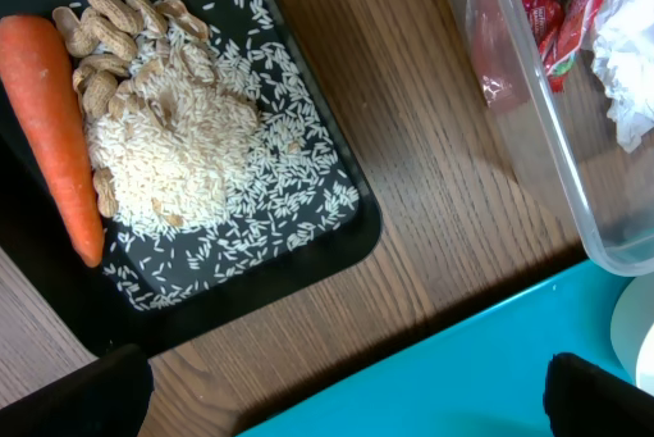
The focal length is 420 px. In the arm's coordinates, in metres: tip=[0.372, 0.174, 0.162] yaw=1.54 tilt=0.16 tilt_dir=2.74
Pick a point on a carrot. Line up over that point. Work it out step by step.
Carrot: at (53, 131)
Where the gripper would land: (332, 195)
Offset right in the picture ≈ -0.144 m
Offset up in the picture ≈ 0.039 m
Picture right, in the arm's axes = (cos(yaw), sin(yaw)) = (cos(1.54), sin(1.54)) = (0.031, 1.000)
Picture up, in the arm's axes = (-sin(yaw), cos(yaw)) = (-1.000, 0.031)
Move = offset right × picture right + offset up × picture up = -0.144 × (0.031, 1.000) + 0.039 × (-1.000, 0.031) = (-0.043, -0.143) m
Target = tip + move = (0.372, 0.174) + (-0.043, -0.143) = (0.329, 0.031) m
Distance to move = √((-0.043)² + (-0.143)²) = 0.149 m
Lined up before moving (within 0.02 m)? 0.149 ≥ 0.02, so no
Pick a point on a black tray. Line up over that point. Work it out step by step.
Black tray: at (321, 233)
Where the gripper would land: (332, 195)
Offset right in the picture ≈ -0.007 m
Offset up in the picture ≈ -0.025 m
Picture right, in the arm's axes = (cos(yaw), sin(yaw)) = (cos(1.54), sin(1.54)) = (0.031, 1.000)
Picture up, in the arm's axes = (-sin(yaw), cos(yaw)) = (-1.000, 0.031)
Move = offset right × picture right + offset up × picture up = -0.007 × (0.031, 1.000) + (-0.025) × (-1.000, 0.031) = (0.025, -0.008) m
Target = tip + move = (0.372, 0.174) + (0.025, -0.008) = (0.397, 0.166) m
Distance to move = √(0.025² + (-0.008)²) = 0.026 m
Lined up before moving (within 0.02 m)? 0.026 ≥ 0.02, so no
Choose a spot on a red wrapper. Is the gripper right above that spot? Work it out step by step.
Red wrapper: at (550, 27)
Where the gripper would land: (332, 195)
Offset right in the picture ≈ 0.107 m
Offset up in the picture ≈ 0.091 m
Picture right, in the arm's axes = (cos(yaw), sin(yaw)) = (cos(1.54), sin(1.54)) = (0.031, 1.000)
Picture up, in the arm's axes = (-sin(yaw), cos(yaw)) = (-1.000, 0.031)
Move = offset right × picture right + offset up × picture up = 0.107 × (0.031, 1.000) + 0.091 × (-1.000, 0.031) = (-0.088, 0.110) m
Target = tip + move = (0.372, 0.174) + (-0.088, 0.110) = (0.284, 0.284) m
Distance to move = √((-0.088)² + 0.110²) = 0.141 m
Lined up (within 0.02 m)? 0.141 ≥ 0.02, so no
